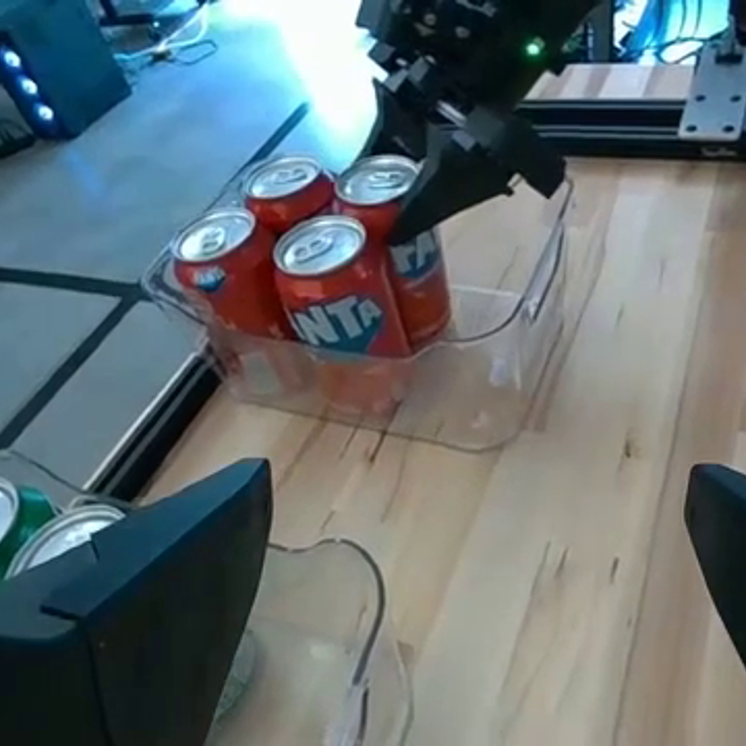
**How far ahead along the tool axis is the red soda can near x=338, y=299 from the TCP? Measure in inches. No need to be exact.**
11

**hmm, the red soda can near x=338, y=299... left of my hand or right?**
left

